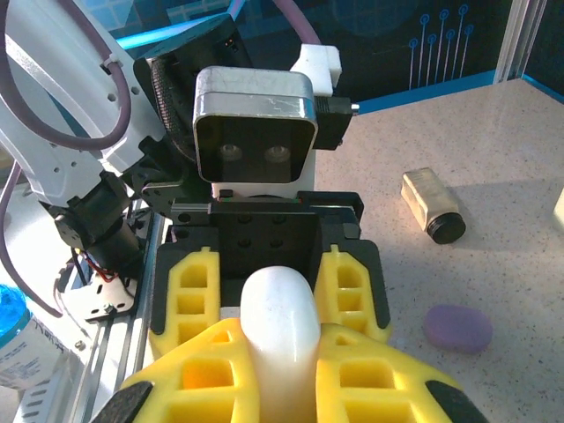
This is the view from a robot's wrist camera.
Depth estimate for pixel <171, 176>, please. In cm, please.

It's roughly 26.3 cm from the lens.

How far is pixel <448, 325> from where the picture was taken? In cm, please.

I'd estimate 33.2 cm.

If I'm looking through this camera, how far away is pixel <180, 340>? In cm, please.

Somewhere near 12.4 cm.

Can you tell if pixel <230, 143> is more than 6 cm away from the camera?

yes

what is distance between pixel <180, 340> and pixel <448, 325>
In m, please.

About 0.293 m.

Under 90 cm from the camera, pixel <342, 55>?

yes

